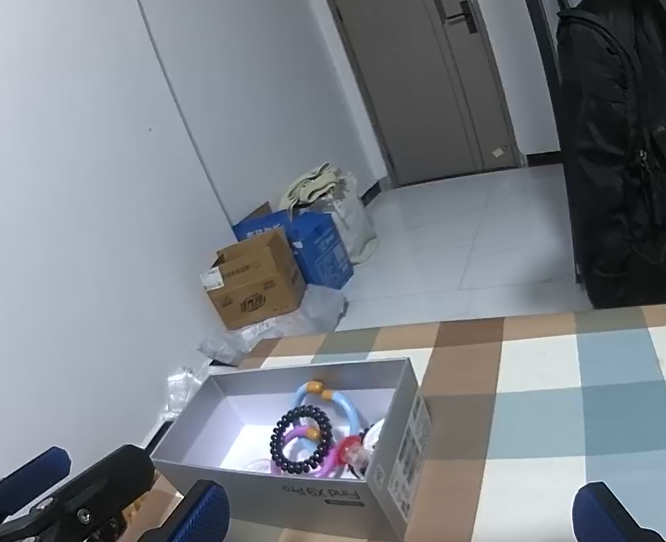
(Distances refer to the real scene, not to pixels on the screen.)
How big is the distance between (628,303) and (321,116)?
6.549 ft

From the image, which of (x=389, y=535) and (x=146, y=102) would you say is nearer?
(x=389, y=535)

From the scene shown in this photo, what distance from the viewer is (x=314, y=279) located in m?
1.425

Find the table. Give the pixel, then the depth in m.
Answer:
(592, 435), 0.199 m

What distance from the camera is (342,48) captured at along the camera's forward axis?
7.525 ft

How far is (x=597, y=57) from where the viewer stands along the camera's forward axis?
0.319m

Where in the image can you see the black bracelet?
(304, 440)

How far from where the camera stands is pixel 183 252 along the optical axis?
1276mm

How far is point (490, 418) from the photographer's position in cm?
25.0

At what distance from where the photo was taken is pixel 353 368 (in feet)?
0.879

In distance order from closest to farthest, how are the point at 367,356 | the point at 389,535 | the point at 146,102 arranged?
the point at 389,535, the point at 367,356, the point at 146,102

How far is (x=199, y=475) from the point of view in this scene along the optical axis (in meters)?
0.232

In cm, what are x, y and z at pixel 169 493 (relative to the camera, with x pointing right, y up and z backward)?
(-15.1, -18.1, -30.2)

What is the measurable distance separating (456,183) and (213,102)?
1.447 metres

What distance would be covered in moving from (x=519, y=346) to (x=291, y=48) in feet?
6.919

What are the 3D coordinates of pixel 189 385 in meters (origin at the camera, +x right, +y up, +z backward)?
(-0.419, -0.304, -1.097)

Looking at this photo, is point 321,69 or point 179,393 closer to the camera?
point 179,393

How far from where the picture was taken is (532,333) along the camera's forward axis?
1.016 ft

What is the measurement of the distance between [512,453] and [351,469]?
0.350 feet
